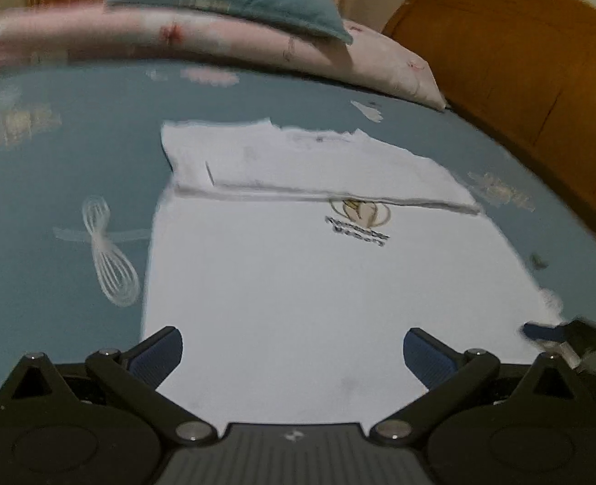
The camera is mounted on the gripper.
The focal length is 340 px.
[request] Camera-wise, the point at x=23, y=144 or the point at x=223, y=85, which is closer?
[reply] the point at x=23, y=144
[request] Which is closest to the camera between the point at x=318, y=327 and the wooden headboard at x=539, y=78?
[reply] the point at x=318, y=327
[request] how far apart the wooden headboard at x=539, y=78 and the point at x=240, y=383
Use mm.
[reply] approximately 1169mm
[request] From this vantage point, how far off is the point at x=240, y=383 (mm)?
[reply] approximately 214mm
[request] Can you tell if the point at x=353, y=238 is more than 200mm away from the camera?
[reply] yes
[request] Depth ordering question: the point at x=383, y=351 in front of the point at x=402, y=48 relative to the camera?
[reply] yes
